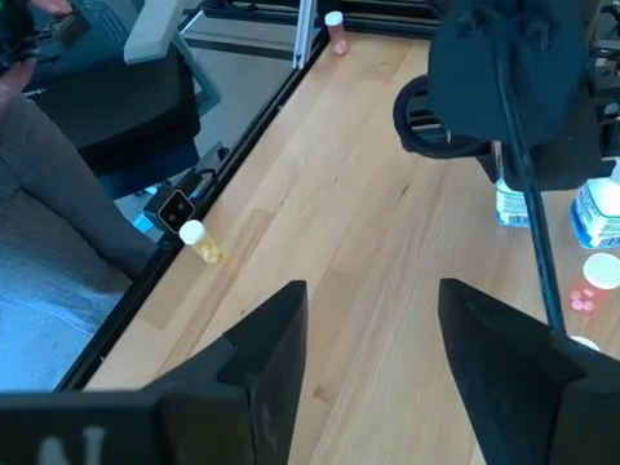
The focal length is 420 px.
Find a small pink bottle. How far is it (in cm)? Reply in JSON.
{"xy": [603, 277], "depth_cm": 30.0}
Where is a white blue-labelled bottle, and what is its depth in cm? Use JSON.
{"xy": [609, 208], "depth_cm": 32.8}
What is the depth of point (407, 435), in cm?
32.4
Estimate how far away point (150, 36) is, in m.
0.943
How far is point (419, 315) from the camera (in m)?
0.375
